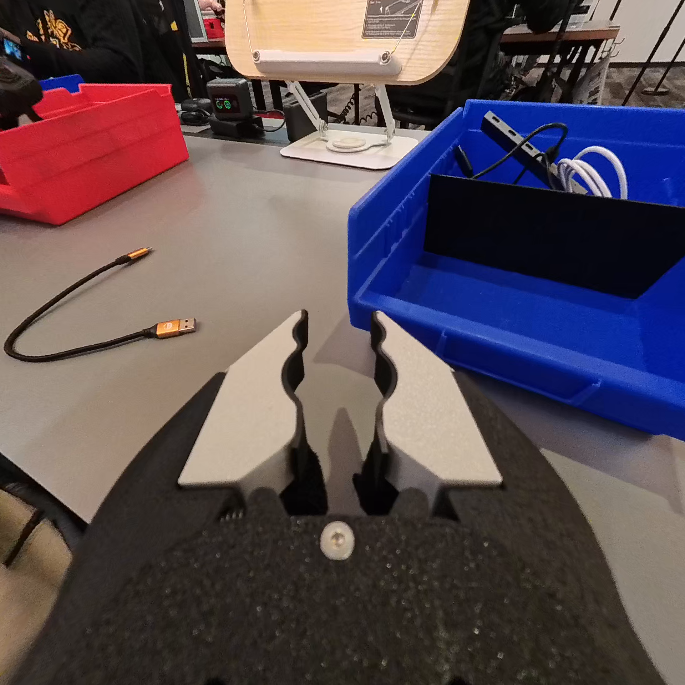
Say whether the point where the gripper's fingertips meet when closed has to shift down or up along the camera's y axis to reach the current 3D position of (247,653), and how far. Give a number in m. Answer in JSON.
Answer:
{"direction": "down", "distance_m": 0.057}

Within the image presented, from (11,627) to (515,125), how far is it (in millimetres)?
547

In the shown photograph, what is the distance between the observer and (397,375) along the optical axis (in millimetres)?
92

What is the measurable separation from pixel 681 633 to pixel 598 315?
195 millimetres

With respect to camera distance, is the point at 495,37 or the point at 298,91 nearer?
the point at 298,91

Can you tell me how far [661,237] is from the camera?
0.20 m

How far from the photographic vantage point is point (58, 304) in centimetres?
27.9

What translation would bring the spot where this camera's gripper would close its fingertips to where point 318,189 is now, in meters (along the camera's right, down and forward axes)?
(-0.035, -0.211, 0.274)

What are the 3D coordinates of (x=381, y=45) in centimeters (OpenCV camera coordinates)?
(4.9, -37.5, 36.3)

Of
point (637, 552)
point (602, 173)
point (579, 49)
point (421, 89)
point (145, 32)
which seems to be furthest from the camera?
point (579, 49)

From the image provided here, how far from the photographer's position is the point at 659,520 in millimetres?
145

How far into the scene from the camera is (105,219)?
39.3 centimetres

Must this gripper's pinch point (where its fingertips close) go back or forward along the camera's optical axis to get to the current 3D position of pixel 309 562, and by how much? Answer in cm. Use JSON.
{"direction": "back", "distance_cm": 10.5}

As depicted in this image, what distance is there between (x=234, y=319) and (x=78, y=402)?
12.3cm

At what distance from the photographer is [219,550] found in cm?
4.8

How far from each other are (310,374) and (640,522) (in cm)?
19.8

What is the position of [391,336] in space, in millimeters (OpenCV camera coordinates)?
(19, -2, 111)

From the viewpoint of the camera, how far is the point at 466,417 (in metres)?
0.08

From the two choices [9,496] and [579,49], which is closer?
[9,496]

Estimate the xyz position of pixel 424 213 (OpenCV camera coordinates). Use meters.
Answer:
(0.074, -0.117, 0.261)

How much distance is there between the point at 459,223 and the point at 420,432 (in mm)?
246

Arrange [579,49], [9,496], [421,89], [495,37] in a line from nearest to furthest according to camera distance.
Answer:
[9,496] → [495,37] → [421,89] → [579,49]

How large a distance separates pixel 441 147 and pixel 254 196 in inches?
10.72

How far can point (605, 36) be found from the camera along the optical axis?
1385 mm

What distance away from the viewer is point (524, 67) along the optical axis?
2108mm

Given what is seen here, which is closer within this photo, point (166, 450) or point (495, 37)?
point (166, 450)

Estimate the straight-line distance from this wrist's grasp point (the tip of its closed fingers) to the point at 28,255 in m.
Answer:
0.42
